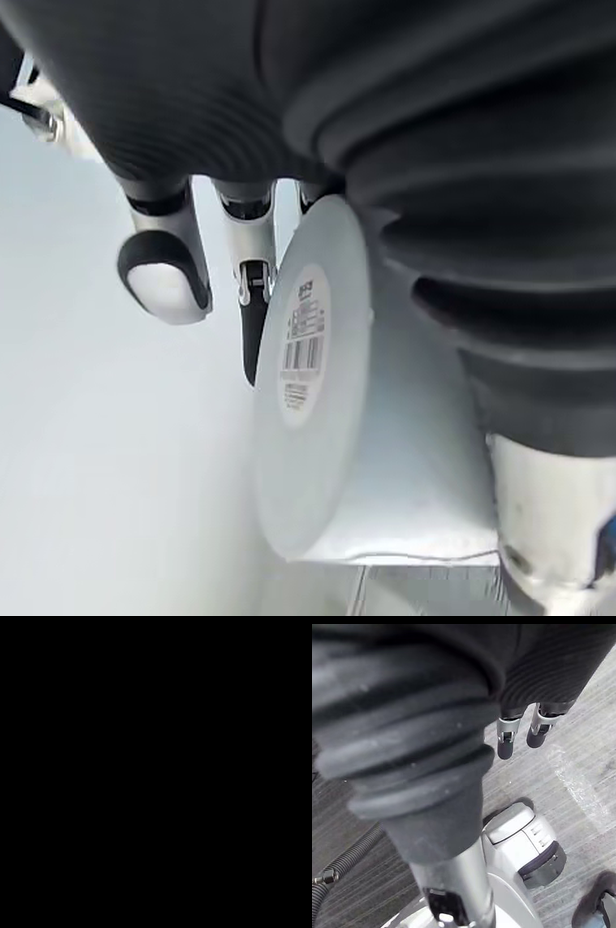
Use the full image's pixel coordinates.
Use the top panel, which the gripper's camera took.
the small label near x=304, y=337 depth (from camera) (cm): 9.5
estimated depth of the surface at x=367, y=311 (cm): 7.2
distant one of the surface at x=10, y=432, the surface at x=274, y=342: surface at x=10, y=432
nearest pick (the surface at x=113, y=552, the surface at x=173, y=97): surface at x=173, y=97
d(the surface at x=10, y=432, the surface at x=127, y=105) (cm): 145.0
